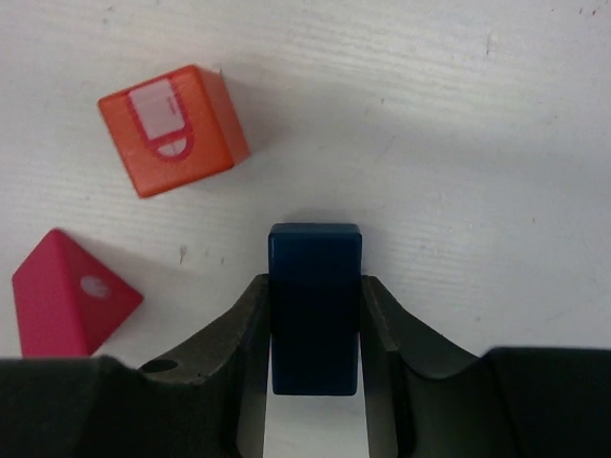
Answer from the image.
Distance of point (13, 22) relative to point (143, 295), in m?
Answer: 0.100 meters
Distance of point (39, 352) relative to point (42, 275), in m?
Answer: 0.027 meters
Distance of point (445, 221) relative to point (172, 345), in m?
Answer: 0.113 meters
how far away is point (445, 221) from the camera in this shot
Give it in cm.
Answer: 14.7 centimeters
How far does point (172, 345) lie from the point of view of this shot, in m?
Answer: 0.166 meters
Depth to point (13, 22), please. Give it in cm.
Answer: 13.7 centimeters
